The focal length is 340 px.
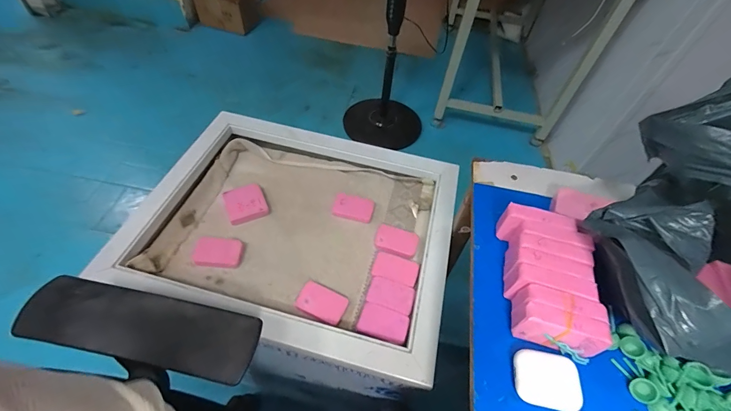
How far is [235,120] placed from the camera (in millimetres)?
708

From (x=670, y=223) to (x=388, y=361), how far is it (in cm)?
34.0

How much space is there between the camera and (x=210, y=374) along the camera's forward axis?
352mm

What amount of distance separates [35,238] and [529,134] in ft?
6.860

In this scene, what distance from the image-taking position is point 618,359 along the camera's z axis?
0.321 meters

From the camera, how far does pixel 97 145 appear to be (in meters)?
1.544

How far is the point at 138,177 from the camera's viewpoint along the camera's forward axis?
4.581 ft

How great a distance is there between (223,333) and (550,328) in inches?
12.91

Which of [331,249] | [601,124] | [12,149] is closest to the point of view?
[331,249]

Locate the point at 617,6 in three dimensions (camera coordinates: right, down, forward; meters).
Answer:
(0.858, -0.676, 1.163)

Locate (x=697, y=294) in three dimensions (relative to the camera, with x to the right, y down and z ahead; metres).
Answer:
(0.223, 0.060, 0.229)

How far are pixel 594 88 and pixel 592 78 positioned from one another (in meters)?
0.042

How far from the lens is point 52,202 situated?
4.364ft

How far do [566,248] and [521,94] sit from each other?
5.537 ft

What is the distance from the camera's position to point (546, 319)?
0.292 meters

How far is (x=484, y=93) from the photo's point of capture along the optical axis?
185.6 centimetres

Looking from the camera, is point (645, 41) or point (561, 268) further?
point (645, 41)

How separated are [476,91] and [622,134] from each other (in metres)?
0.827

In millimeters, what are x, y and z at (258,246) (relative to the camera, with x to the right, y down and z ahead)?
(-184, 70, 586)

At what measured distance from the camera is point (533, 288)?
12.24 inches

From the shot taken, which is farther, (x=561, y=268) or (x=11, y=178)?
(x=11, y=178)

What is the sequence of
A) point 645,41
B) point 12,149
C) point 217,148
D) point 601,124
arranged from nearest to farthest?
point 217,148
point 645,41
point 601,124
point 12,149

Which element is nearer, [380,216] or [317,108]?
[380,216]
